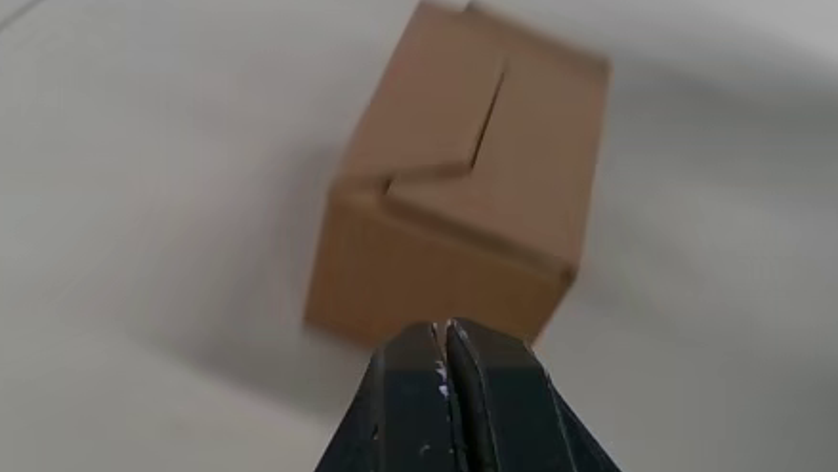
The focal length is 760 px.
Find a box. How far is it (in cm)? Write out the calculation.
Pixel: (460, 186)
Opposite edges: (345, 159), (586, 207)
Apparent span = √((586 − 345)² + (207 − 159)²) = 246 px
Real span ≈ 6.7 cm
Depth = focal length × real span ÷ apparent span = 760 × 6.7 ÷ 246 = 20.7 cm
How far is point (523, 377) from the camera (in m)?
0.07
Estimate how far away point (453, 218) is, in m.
0.19
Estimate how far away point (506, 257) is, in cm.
19.3
